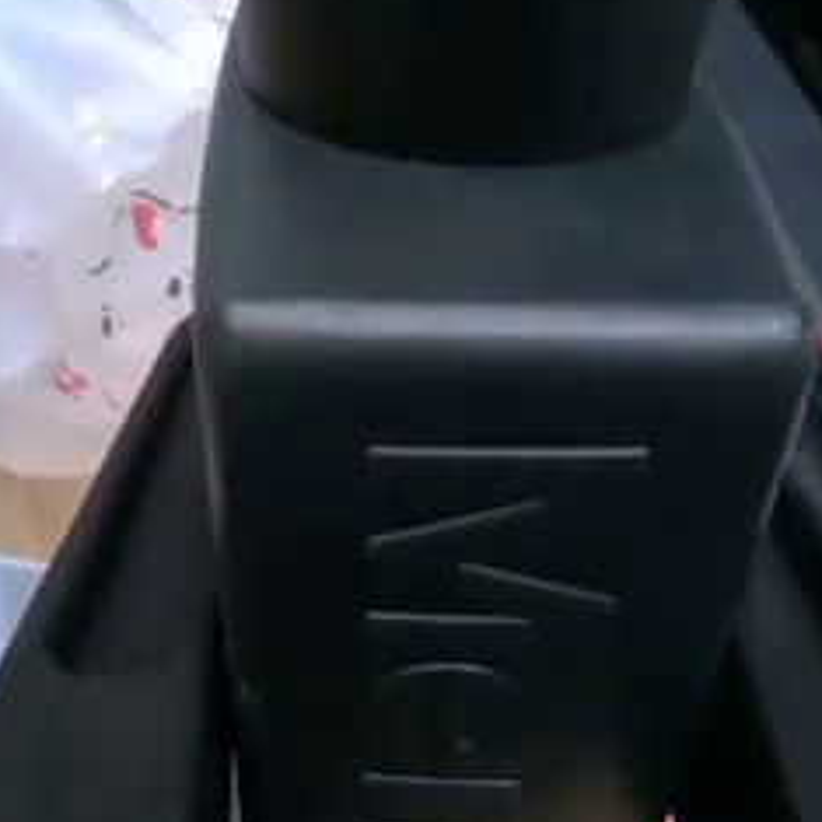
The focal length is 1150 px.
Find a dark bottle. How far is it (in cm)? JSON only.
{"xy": [505, 316], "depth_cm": 6.3}
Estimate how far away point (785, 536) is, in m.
0.093
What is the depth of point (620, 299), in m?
0.064
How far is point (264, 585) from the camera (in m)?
0.073
